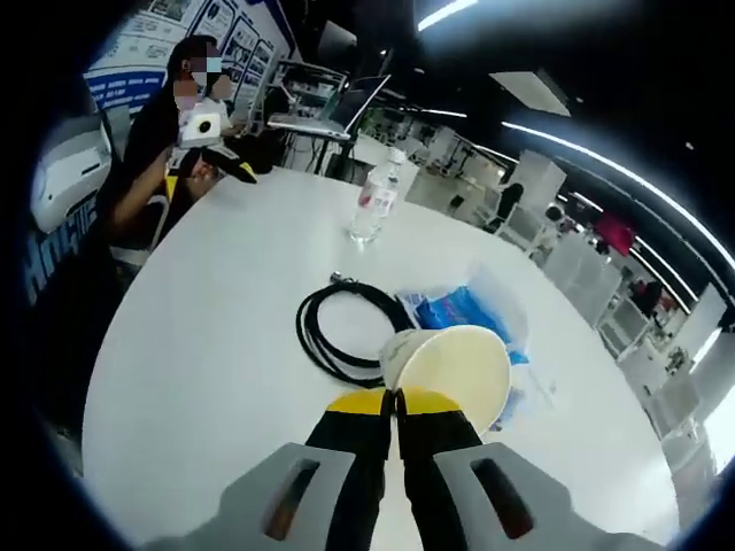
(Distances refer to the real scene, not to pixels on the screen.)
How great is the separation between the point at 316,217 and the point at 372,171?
15.0 cm

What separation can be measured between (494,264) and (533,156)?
15.819 ft

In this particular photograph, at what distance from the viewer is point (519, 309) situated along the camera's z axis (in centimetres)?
23.2

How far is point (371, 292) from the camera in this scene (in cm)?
31.9

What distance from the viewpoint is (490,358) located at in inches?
5.05

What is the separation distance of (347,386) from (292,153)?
1915mm

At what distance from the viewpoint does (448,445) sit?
0.065 meters

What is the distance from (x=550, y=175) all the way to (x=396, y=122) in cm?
342.5

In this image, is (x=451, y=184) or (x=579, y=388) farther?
(x=451, y=184)

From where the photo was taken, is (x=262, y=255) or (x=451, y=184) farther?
(x=451, y=184)

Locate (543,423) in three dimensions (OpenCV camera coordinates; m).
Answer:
(0.219, 0.209, 0.257)

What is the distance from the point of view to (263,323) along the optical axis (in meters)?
0.227

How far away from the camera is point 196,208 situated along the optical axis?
12.24 inches

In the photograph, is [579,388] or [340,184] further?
[340,184]

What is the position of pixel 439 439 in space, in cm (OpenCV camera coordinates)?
(1.6, 5.5, 7.0)

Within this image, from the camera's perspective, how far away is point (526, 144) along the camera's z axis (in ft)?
12.862

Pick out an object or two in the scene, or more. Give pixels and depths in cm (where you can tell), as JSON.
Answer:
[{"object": "red-labelled water bottle", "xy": [374, 201]}, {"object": "white table", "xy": [207, 344], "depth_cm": 17.4}, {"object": "coiled black cable", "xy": [338, 327]}, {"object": "pale paper cup", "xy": [454, 366], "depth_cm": 12.6}, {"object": "laptop", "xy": [317, 115]}, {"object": "blue tissue pack", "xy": [471, 316], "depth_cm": 28.5}]

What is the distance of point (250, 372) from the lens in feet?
0.587
